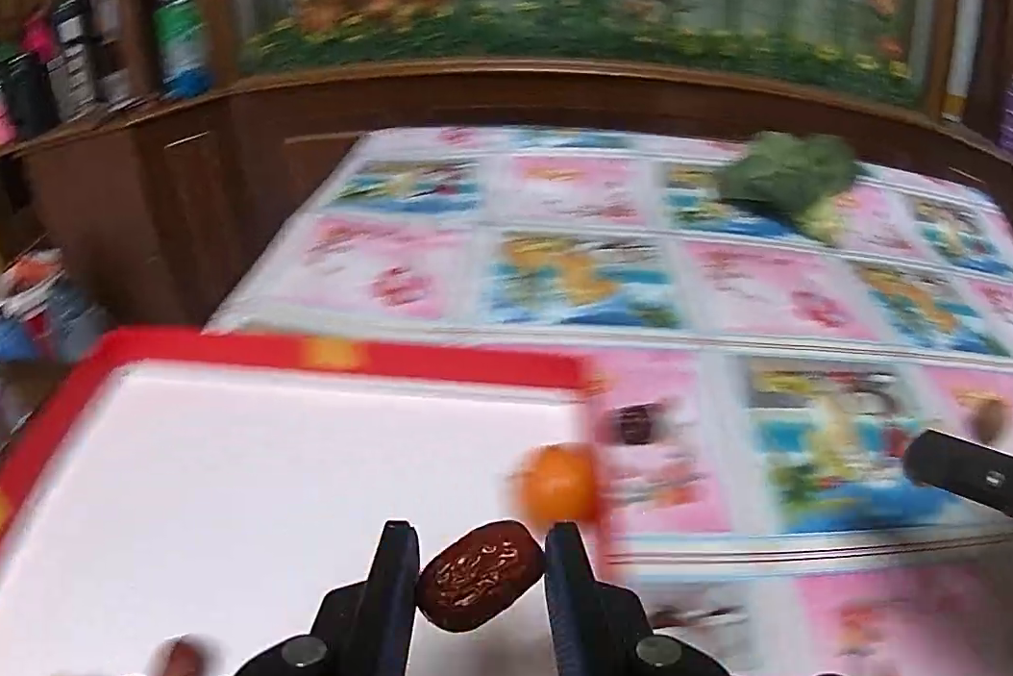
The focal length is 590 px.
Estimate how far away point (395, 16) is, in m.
1.137
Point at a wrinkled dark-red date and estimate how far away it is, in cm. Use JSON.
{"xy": [479, 574], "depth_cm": 11.0}
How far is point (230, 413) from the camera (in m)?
0.277
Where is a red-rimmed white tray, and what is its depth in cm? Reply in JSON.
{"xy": [258, 475], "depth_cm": 24.9}
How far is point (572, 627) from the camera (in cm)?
8.5
